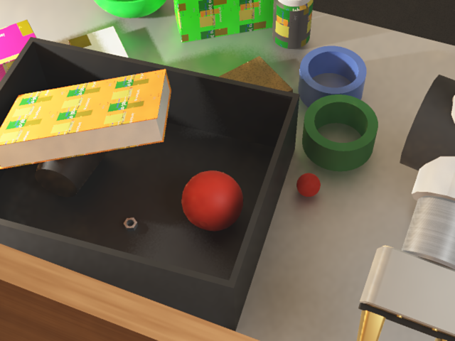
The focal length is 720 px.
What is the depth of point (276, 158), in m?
0.901
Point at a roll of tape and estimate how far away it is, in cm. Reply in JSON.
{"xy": [344, 115], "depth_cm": 107.0}
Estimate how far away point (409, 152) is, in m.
0.692
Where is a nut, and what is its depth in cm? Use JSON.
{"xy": [129, 222], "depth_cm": 98.5}
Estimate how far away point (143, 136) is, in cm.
86.7
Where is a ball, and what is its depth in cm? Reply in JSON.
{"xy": [308, 185], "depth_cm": 98.5}
